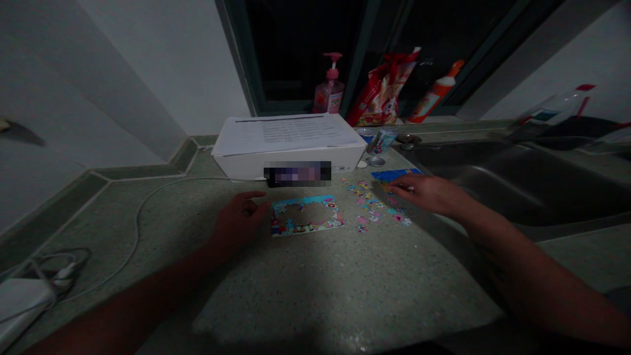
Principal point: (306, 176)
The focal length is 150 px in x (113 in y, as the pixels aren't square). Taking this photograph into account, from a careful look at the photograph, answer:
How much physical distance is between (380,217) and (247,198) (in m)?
0.29

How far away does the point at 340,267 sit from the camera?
26.6cm

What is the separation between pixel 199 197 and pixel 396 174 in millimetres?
537

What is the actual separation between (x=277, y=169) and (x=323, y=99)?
33.1cm

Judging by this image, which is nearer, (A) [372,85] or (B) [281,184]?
(B) [281,184]

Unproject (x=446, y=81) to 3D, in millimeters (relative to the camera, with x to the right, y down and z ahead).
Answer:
(452, -407, 494)

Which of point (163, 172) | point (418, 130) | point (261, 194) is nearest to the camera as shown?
point (261, 194)

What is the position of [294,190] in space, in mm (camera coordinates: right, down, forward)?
(-34, 47, 394)

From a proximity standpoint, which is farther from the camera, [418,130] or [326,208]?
[418,130]

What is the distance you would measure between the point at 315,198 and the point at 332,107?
1.313ft

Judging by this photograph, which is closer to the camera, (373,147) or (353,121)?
(373,147)

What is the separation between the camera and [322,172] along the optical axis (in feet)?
1.27

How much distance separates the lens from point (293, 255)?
0.28m

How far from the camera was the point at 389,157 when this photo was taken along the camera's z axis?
50.2 centimetres

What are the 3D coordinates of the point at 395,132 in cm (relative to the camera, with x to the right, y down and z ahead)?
(25.5, -17.0, 44.0)

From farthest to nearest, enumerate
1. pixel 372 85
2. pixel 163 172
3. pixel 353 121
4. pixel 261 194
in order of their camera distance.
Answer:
pixel 353 121, pixel 372 85, pixel 163 172, pixel 261 194

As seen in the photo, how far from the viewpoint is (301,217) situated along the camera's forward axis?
0.34 meters

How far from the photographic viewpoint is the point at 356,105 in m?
0.55

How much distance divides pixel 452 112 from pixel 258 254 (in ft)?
3.64

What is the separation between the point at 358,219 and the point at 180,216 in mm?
392

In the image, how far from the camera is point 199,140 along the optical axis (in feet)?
1.66

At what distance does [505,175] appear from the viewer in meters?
0.60

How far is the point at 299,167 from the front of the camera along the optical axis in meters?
0.38
